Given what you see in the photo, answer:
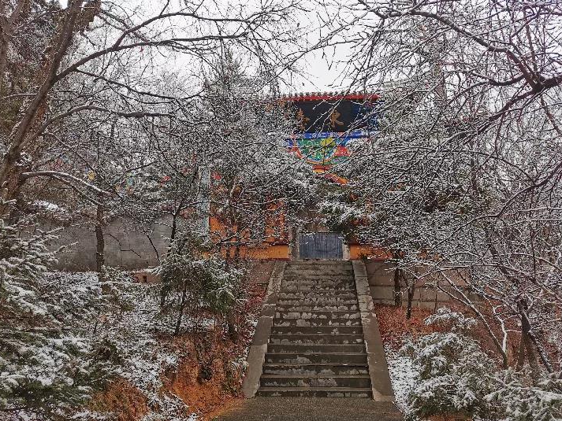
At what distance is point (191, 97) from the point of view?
14.8 ft

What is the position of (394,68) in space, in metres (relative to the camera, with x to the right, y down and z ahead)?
(0.79, -0.99, 3.13)

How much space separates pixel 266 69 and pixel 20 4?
2704mm

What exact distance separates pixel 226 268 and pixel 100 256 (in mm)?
3072

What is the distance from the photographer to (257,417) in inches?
269

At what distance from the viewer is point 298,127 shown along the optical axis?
13.3m

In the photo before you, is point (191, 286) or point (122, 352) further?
point (191, 286)

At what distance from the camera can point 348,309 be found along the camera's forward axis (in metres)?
10.9

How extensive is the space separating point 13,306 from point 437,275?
24.9 ft

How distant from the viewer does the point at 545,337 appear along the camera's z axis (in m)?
4.50

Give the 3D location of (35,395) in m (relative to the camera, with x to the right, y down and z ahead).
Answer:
(-2.01, 1.52, 3.72)

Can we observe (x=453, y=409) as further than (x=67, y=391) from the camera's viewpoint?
Yes

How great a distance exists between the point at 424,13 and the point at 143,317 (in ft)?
27.1

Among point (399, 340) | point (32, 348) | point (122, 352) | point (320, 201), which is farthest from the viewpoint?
point (320, 201)

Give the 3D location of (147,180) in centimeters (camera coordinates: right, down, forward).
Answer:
(-322, -72, 1088)

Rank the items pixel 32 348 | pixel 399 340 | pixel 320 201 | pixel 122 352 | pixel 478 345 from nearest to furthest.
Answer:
pixel 32 348 → pixel 122 352 → pixel 478 345 → pixel 399 340 → pixel 320 201

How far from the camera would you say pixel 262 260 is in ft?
41.5

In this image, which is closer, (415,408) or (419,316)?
(415,408)

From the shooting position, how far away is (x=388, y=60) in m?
3.11

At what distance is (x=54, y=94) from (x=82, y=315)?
2.89m

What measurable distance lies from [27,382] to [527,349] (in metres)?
4.89

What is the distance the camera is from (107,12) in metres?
4.45

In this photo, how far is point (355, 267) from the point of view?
13018 mm
